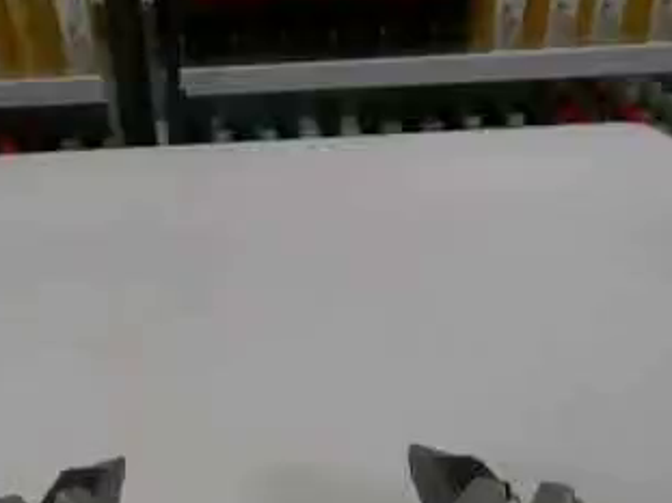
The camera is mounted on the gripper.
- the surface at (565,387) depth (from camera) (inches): 13.5
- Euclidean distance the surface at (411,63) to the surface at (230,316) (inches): 30.8
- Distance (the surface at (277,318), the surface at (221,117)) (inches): 35.5
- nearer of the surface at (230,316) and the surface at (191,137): surface at (230,316)
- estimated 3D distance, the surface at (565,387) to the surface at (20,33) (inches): 38.7
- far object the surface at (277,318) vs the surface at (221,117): surface at (221,117)
